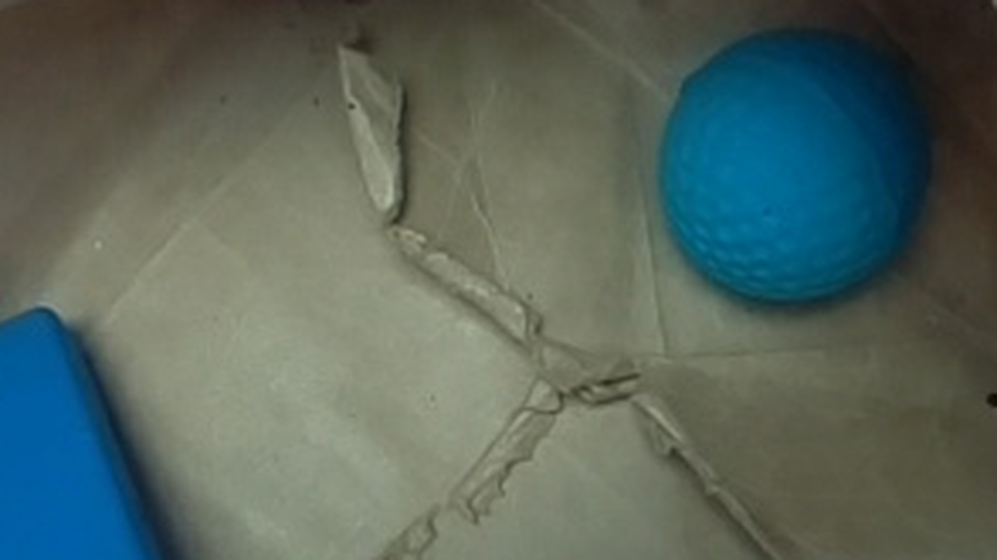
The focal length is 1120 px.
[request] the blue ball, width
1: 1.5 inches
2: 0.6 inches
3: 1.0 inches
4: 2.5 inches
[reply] 1: 1.5 inches
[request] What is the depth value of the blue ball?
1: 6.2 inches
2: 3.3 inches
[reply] 1: 6.2 inches
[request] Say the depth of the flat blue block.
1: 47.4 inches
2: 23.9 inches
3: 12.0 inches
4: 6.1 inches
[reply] 4: 6.1 inches
